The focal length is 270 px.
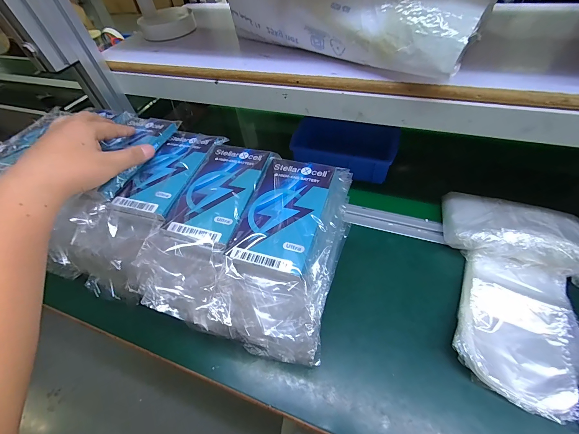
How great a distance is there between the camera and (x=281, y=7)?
0.344 metres

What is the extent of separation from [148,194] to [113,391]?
1017 millimetres

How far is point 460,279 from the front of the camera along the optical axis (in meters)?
0.394

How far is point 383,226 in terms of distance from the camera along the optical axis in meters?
0.476

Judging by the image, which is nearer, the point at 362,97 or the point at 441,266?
the point at 362,97

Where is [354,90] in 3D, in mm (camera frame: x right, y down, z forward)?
(82, -159, 339)

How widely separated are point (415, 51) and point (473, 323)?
335 mm

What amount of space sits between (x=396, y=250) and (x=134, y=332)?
41.6cm

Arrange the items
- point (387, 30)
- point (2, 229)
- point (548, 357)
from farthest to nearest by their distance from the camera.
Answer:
1. point (548, 357)
2. point (387, 30)
3. point (2, 229)

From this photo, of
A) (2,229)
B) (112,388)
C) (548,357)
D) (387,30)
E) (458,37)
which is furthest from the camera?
(112,388)

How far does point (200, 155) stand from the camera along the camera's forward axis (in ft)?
1.102

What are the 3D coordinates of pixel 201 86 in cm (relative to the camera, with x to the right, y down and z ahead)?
(-13.5, -20.0, 41.3)

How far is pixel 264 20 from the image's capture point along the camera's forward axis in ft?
1.234

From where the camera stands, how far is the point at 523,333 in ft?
1.119

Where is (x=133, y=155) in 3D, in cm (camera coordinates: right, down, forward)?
(-17.4, -6.9, 30.1)

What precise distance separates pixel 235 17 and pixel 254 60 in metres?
0.094

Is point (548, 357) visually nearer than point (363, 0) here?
No

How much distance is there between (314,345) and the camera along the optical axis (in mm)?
345

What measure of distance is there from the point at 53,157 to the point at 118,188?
2.70 inches

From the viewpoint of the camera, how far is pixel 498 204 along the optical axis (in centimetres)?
43.4

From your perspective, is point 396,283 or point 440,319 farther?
point 396,283

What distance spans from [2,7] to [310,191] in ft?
1.414

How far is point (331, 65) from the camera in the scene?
35.2 centimetres
